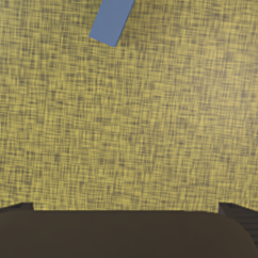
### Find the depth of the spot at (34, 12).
39.8 centimetres or so.

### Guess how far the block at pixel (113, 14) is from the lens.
I'd say 36.2 centimetres.

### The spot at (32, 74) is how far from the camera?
Approximately 41.6 centimetres.

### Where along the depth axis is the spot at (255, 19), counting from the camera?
The spot at (255, 19) sits about 38.7 centimetres away.

